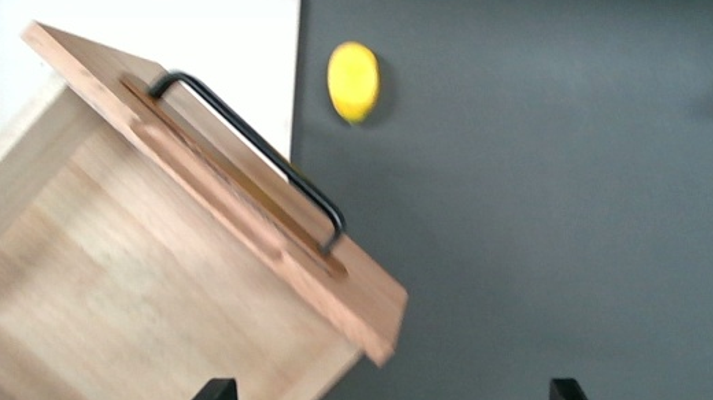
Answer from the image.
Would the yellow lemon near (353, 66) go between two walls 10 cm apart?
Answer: Yes
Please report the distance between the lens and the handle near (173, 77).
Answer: 33.9 cm
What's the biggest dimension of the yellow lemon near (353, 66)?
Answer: 8.9 cm
